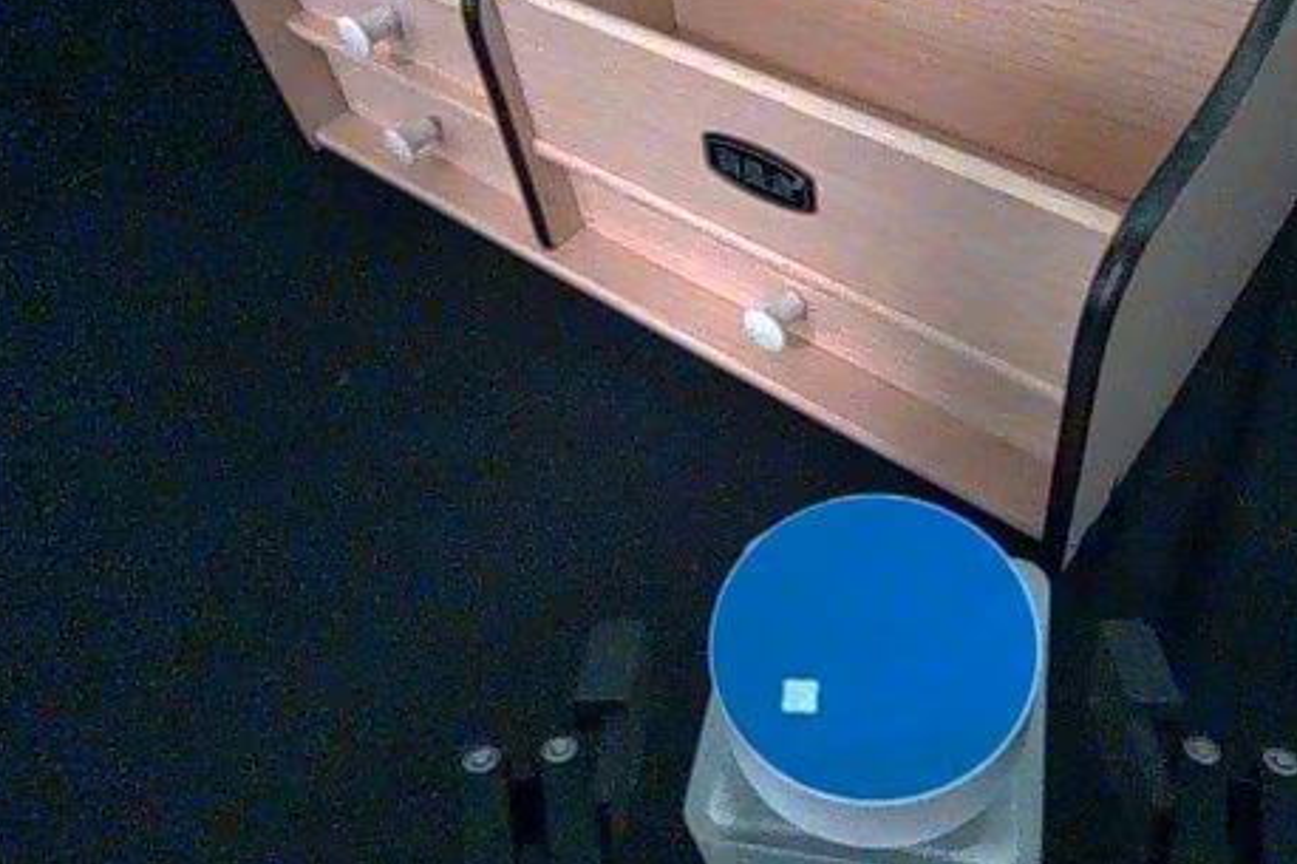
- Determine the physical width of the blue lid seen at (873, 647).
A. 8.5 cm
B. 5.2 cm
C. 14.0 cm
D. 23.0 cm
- B
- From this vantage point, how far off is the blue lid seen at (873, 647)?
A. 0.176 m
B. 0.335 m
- A
